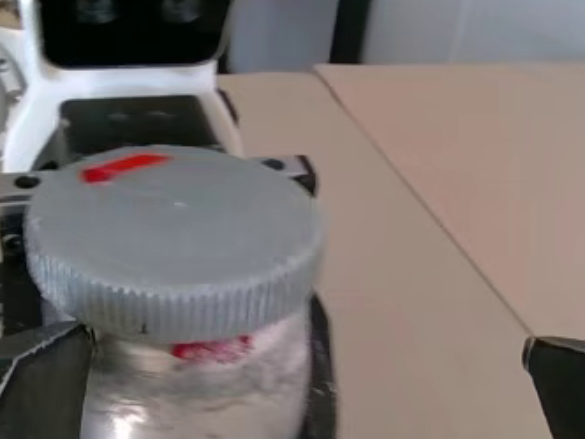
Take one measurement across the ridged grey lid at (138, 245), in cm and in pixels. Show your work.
Physical span ~ 4.5 cm
Endpoints: (27, 245), (323, 245)
Span in the image = 323 - 27 = 296 px
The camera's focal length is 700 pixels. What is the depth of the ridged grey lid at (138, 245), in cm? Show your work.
Depth = focal length * physical span / span in the image = 700 * 4.5 / 296 = 10.6 cm
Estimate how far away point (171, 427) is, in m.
0.113
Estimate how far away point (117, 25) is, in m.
0.143
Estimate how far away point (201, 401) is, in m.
0.112
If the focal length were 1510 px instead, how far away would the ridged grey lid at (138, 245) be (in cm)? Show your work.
Depth = focal length * physical span / span in the image = 1510 * 4.5 / 296 = 23.0 cm
